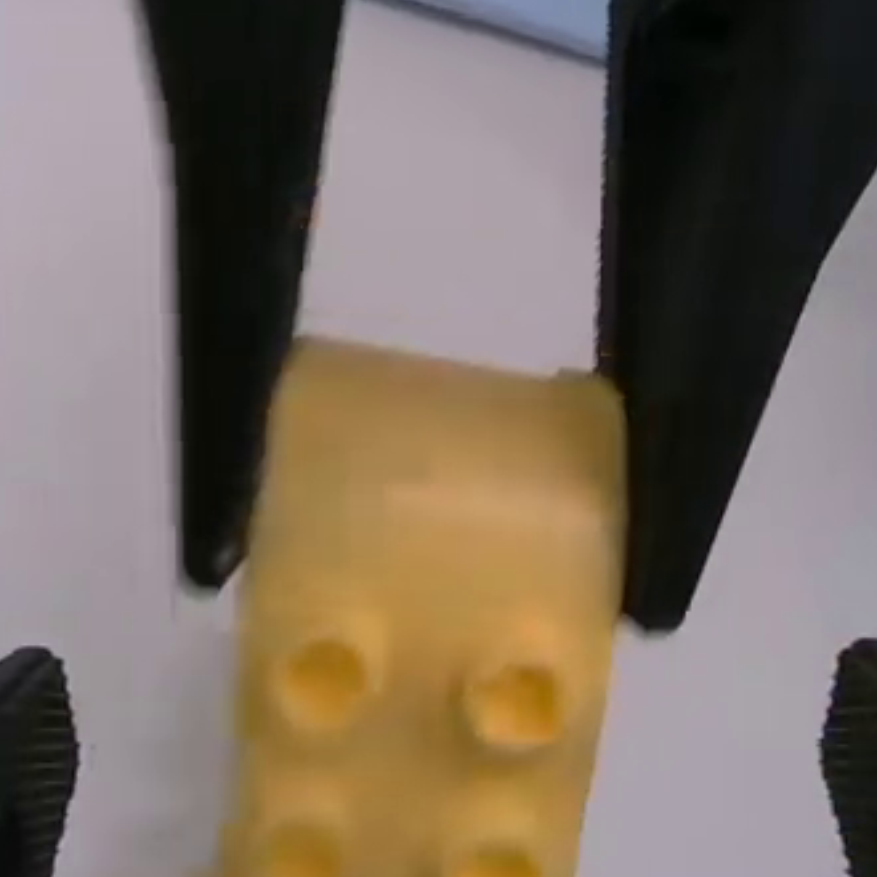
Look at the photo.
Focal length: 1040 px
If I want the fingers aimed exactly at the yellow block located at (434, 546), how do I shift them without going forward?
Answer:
left: 0.1 in and up: 0.7 in
